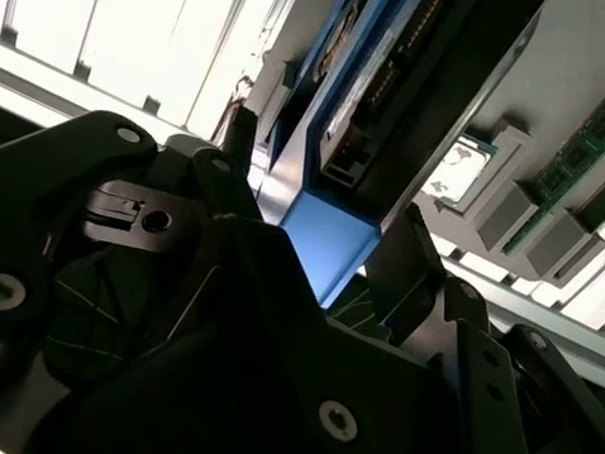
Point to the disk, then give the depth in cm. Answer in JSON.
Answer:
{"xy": [406, 66], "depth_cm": 10.3}

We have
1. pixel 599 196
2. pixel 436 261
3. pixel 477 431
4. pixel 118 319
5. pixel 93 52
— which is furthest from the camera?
pixel 118 319

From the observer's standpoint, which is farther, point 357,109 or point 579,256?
point 579,256

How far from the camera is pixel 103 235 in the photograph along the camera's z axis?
9.7 cm

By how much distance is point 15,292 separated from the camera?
6.2cm

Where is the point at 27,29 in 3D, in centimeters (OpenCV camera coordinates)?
(-14.0, -10.1, 24.3)

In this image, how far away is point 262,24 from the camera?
24.2 cm

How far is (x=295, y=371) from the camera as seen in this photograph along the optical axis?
0.069m

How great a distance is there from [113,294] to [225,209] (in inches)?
53.97

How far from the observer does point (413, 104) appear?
0.346 feet

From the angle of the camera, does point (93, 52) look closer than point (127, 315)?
Yes

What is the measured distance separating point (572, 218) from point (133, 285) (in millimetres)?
1233

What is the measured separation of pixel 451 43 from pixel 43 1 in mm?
222

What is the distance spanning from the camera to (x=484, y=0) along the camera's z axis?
0.095 metres

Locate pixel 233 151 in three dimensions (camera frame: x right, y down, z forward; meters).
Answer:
(-0.017, -0.019, 0.123)

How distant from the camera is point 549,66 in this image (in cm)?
24.4

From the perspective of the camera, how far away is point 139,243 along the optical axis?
101mm

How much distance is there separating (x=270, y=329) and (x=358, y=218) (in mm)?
47
